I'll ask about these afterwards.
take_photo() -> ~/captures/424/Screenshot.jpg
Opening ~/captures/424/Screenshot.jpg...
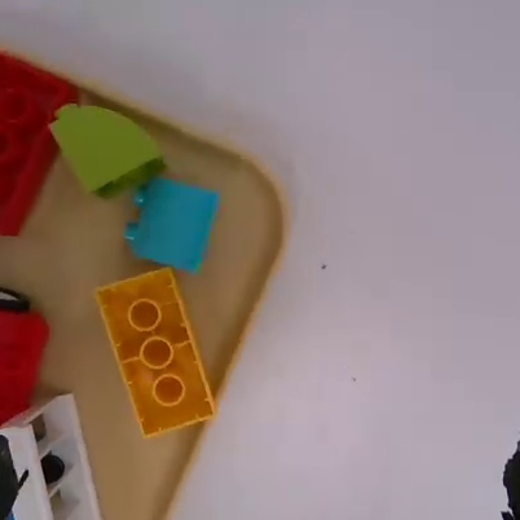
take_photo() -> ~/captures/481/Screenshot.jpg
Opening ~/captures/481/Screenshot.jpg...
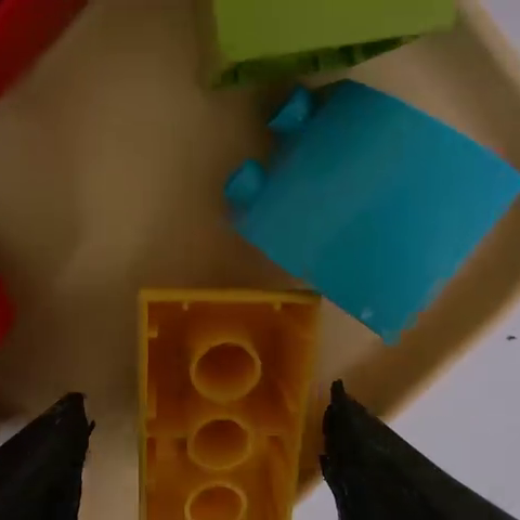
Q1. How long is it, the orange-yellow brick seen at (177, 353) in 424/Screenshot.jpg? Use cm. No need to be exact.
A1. Approximately 7 centimetres

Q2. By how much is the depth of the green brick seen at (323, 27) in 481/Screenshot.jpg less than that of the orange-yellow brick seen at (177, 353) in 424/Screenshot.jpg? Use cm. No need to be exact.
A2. 15 centimetres

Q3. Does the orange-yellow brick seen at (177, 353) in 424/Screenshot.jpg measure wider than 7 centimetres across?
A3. Nope

